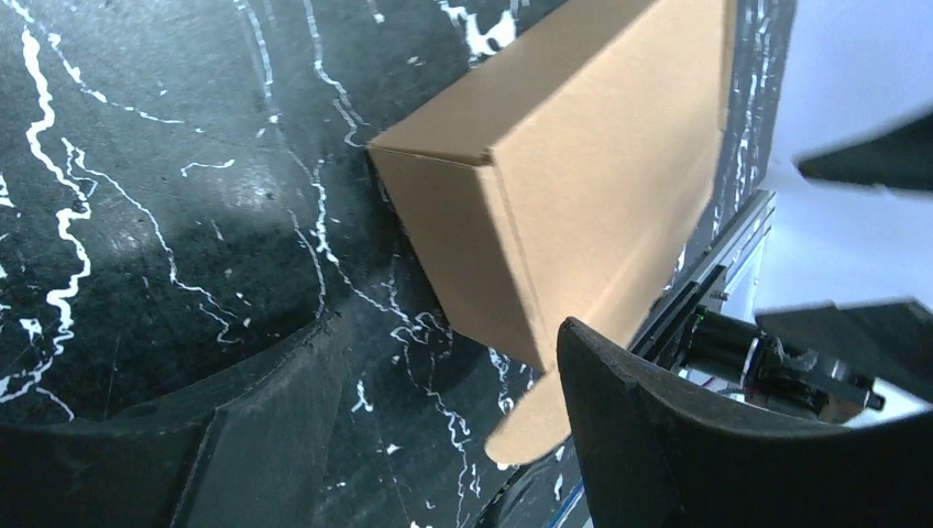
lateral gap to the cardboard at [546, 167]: right 2.9 cm
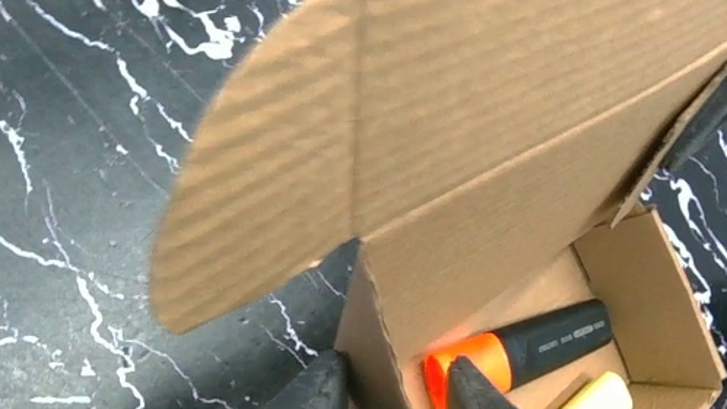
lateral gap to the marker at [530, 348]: right 5.8 cm
